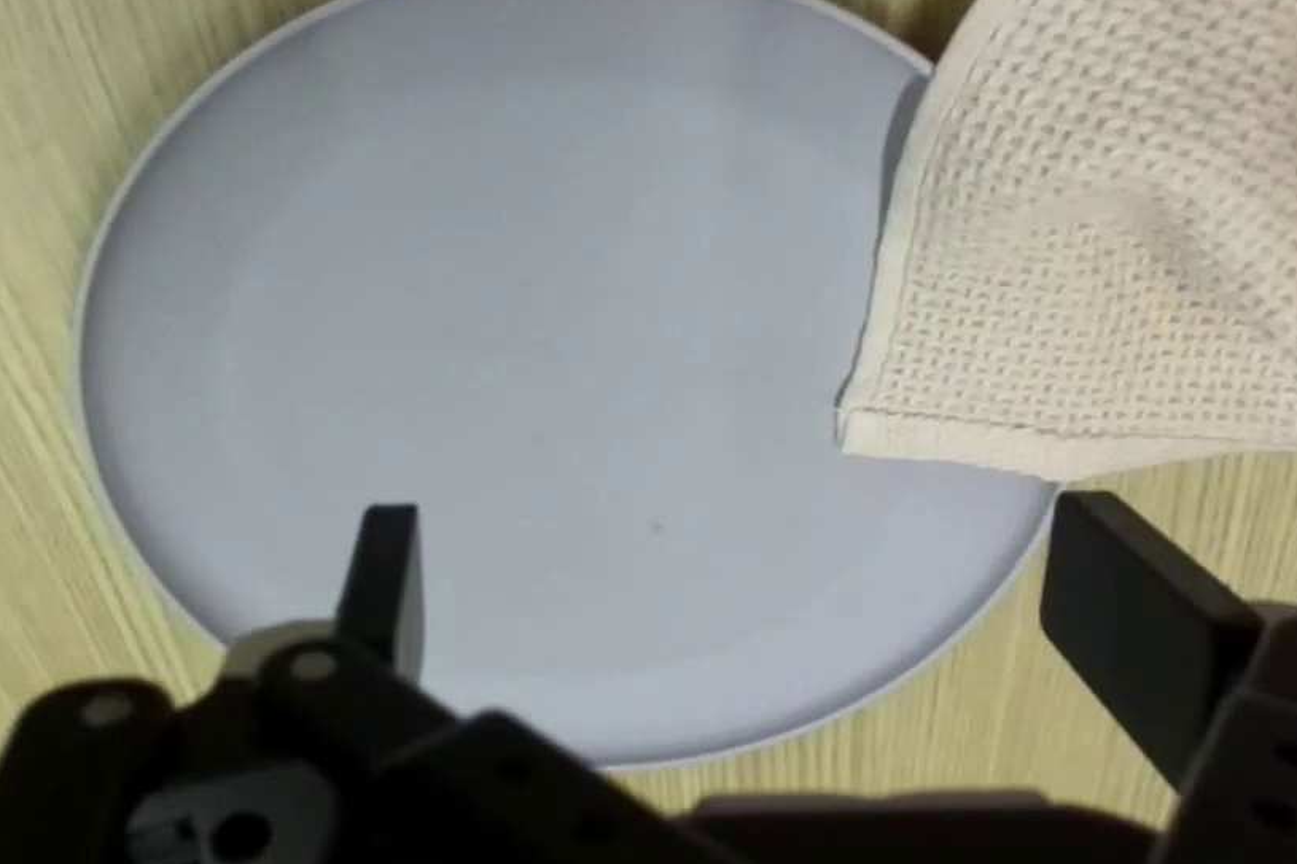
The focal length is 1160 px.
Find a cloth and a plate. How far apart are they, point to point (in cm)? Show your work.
Cloth: at (1208, 202), depth ≈ 23.1 cm
Plate: at (521, 301), depth ≈ 30.1 cm
Gap in the image plane ≈ 13.7 cm
Depth gap = 30.1 - 23.1 = 7.0 cm
Total distance = √(gap in the image plane² + depth gap²) = √(13.7² + 7.0²) = 15.4 cm
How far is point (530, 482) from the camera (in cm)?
33.7
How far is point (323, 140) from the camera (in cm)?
27.4
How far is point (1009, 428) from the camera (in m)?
0.300
